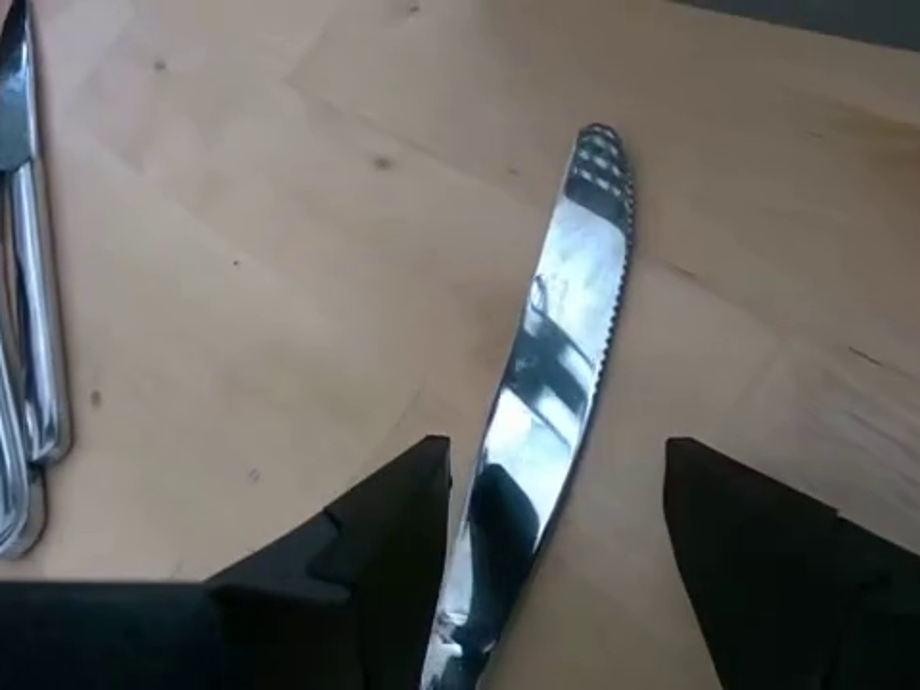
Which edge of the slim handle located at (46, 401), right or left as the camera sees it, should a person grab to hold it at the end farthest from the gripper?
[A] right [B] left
[B] left
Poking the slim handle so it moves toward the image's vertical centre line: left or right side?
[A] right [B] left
[B] left
